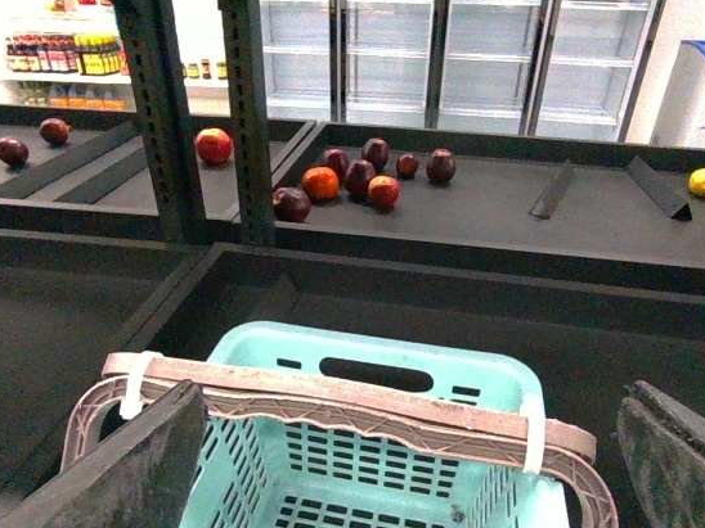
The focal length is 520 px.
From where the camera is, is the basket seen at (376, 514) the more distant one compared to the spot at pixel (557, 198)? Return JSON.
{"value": false}
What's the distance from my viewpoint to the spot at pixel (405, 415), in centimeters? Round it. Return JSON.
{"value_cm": 25}
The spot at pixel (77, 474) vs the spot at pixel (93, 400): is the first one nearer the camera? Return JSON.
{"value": true}
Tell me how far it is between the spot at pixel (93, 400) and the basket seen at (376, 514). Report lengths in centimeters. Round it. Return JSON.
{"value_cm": 34}
